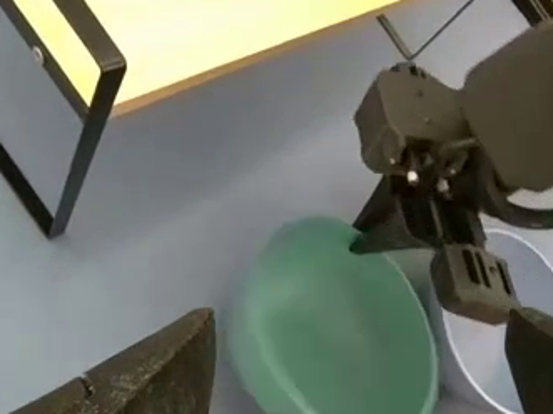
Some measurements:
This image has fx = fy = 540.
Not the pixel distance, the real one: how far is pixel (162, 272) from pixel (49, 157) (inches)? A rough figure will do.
4 inches.
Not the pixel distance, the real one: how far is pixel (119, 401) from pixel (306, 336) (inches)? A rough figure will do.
13 inches.
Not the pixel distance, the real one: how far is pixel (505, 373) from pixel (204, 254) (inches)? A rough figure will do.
11 inches.
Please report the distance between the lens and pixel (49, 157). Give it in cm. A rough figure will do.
37 centimeters.
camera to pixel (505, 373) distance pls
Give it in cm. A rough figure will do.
45 centimeters.
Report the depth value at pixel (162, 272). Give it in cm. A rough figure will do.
37 centimeters.
